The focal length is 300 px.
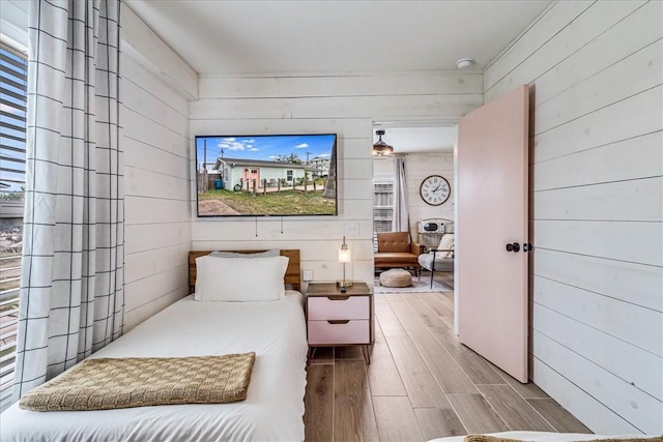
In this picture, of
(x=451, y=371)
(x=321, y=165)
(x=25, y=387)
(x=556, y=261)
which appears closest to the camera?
(x=25, y=387)

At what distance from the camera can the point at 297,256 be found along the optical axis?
2.75m

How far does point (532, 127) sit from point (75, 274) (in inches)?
113

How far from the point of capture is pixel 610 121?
5.06ft

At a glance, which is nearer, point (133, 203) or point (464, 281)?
point (133, 203)

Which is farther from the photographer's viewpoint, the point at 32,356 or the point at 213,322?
the point at 213,322

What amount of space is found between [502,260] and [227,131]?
256 cm

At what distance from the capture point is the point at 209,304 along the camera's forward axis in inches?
90.0

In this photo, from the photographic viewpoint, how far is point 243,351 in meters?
1.53

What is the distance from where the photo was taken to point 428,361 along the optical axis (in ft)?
8.07

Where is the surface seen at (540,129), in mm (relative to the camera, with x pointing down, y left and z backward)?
(-620, -1420, -2062)

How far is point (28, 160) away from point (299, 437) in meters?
1.60

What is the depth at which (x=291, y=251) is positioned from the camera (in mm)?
2750

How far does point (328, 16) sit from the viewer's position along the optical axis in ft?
6.57

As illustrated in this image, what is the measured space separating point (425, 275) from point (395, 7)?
4.83 metres

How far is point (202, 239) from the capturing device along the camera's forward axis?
111 inches

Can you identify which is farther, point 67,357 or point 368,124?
point 368,124

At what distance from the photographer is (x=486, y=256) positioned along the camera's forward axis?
2.42 m

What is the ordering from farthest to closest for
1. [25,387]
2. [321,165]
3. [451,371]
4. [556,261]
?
[321,165]
[451,371]
[556,261]
[25,387]

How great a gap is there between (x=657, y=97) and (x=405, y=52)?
1.63m

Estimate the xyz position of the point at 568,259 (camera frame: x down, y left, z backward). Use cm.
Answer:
(23, -142, -182)

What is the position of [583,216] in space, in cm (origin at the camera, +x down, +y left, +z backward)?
(-2, -141, -170)

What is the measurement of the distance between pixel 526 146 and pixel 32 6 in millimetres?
2745
